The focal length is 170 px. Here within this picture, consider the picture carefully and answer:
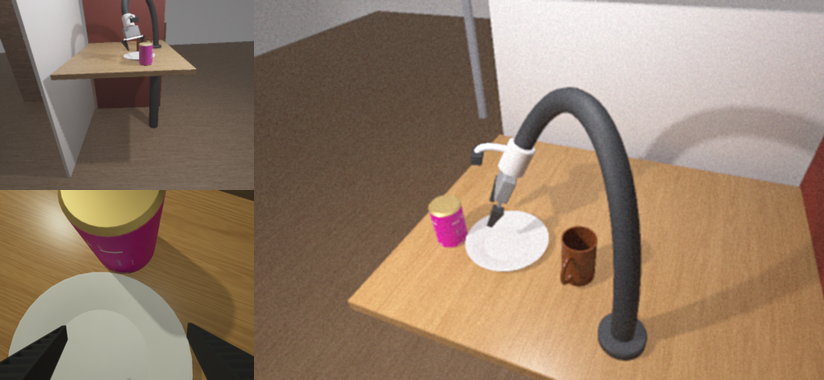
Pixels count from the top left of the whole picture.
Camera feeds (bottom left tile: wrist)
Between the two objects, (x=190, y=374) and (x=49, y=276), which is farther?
(x=49, y=276)

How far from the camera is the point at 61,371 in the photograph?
197mm

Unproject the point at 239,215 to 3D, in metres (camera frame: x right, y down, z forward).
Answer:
(0.138, -0.086, 0.215)

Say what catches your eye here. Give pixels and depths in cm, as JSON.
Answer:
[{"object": "plate", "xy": [108, 330], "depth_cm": 20.0}, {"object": "can", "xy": [116, 224], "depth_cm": 10.7}]

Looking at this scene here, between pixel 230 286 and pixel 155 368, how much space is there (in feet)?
0.41

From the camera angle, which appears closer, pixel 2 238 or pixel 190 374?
pixel 190 374

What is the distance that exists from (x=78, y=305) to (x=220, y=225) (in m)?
0.20

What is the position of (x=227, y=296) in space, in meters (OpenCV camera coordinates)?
(0.115, 0.013, 0.199)

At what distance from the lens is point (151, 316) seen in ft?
0.63

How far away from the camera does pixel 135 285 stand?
0.19 m

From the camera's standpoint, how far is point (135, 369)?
191 millimetres

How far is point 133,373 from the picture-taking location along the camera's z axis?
7.49 inches

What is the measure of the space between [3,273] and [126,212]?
0.672ft

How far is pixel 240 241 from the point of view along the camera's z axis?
20.9 cm

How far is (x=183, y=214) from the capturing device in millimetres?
221

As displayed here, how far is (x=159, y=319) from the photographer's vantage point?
18.8cm

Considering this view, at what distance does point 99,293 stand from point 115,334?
0.05 metres

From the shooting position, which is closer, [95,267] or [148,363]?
[148,363]
